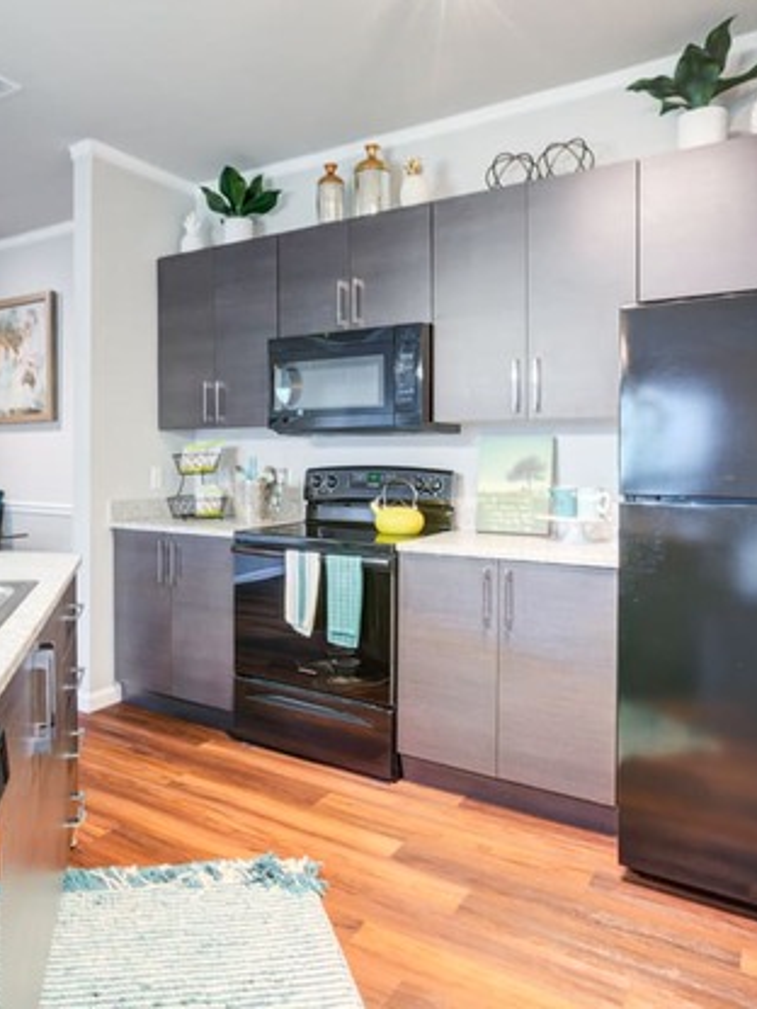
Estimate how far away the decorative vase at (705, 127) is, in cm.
247.9
